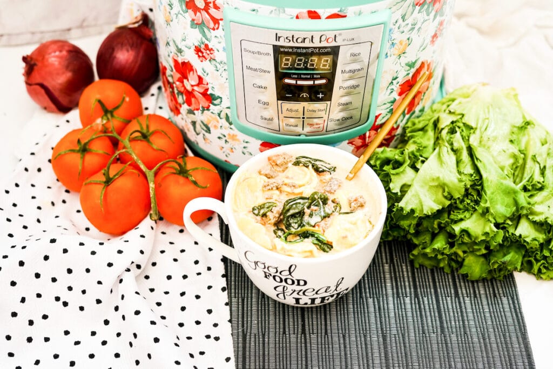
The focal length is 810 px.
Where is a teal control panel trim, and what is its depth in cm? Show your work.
Location: (304, 26)
Endpoints: (228, 68), (383, 63)
Size in the image = √((383 - 228)² + (68 - 63)²) = 155 px
Real size ≈ 12.4 cm
Depth = focal length × real size / size in the image = 810 × 12.4 / 155 = 64.8 cm
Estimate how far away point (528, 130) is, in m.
0.75
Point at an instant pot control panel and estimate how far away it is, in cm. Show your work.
Location: (304, 75)
Endpoints: (229, 80), (379, 72)
Size in the image = √((379 - 229)² + (80 - 72)²) = 150 px
Real size ≈ 12.7 cm
Depth = focal length × real size / size in the image = 810 × 12.7 / 150 = 68.6 cm
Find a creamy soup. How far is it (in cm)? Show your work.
Location: (303, 206)
Endpoints: (233, 198), (375, 216)
Size in the image = √((375 - 233)² + (216 - 198)²) = 143 px
Real size ≈ 11.9 cm
Depth = focal length × real size / size in the image = 810 × 11.9 / 143 = 67.4 cm
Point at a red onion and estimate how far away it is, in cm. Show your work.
Location: (129, 55)
Endpoints: (128, 83), (142, 13)
Size in the image = √((142 - 128)² + (83 - 13)²) = 71 px
Real size ≈ 7.6 cm
Depth = focal length × real size / size in the image = 810 × 7.6 / 71 = 86.7 cm
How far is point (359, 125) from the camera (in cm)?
73.9
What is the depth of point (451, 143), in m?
0.74
